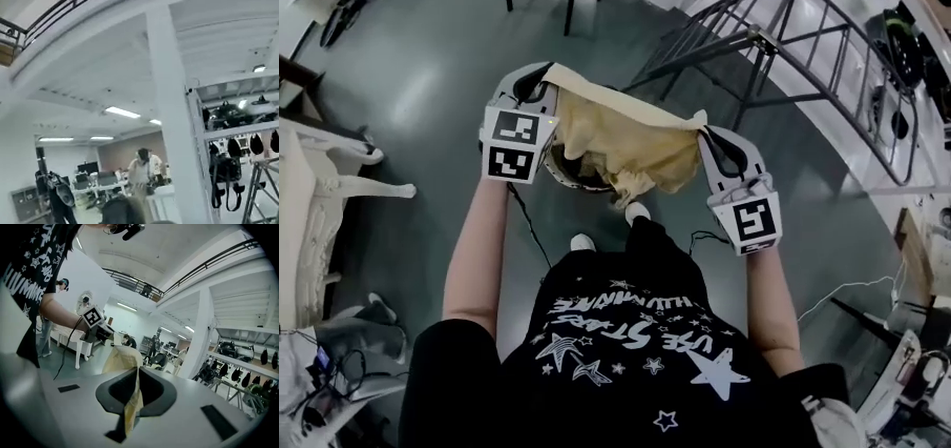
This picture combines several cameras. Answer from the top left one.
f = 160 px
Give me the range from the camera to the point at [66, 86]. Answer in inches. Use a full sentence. Seen from the camera, the point at [66, 86] lies at a depth of 125.1 in.
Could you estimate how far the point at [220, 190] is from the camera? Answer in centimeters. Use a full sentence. The estimated depth of the point at [220, 190] from the camera is 103.5 cm.
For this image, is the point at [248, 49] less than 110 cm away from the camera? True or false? false
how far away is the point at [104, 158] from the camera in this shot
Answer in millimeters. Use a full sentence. The point at [104, 158] is at a depth of 5472 mm.
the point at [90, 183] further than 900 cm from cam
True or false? false
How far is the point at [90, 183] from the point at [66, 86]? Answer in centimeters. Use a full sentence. The direct distance between the point at [90, 183] and the point at [66, 86] works out to 333.1 cm.
